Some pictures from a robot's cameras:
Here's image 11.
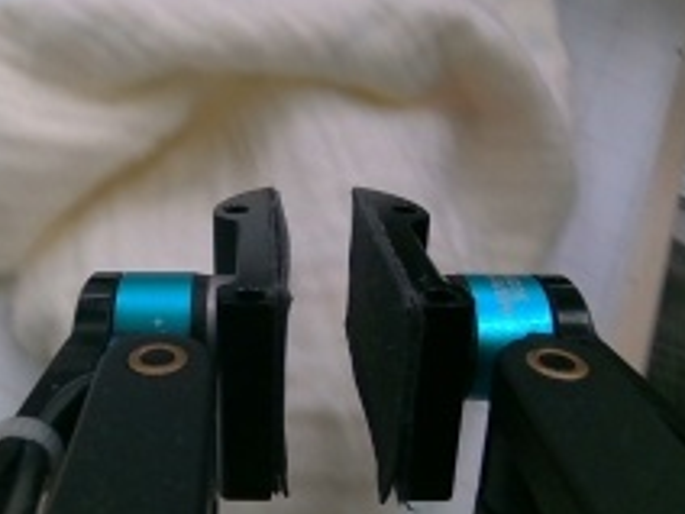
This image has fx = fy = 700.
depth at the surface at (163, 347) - 71mm
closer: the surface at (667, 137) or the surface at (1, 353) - the surface at (1, 353)
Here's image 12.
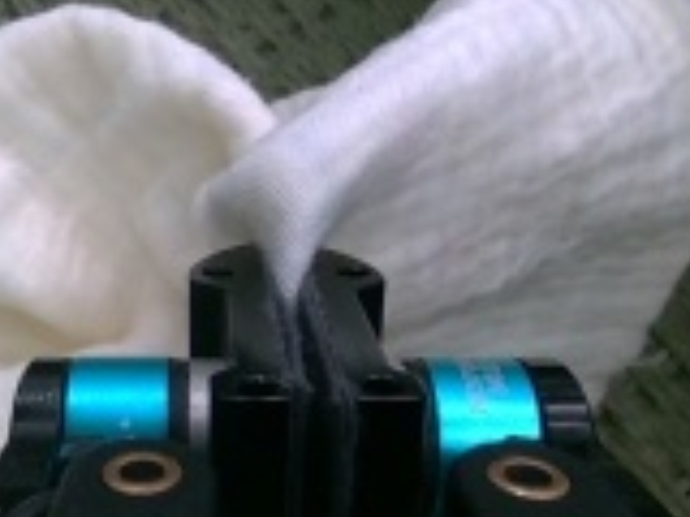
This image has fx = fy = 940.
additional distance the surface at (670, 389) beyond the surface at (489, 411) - 129mm
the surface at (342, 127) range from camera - 115mm
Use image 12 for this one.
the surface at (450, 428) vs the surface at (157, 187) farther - the surface at (157, 187)
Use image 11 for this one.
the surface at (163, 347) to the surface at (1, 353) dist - 103mm
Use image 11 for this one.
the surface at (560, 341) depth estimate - 80mm
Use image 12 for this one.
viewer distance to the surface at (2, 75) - 136mm
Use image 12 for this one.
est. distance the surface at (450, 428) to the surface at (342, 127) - 45mm
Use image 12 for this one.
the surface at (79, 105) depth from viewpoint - 138mm
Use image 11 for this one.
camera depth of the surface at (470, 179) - 196mm
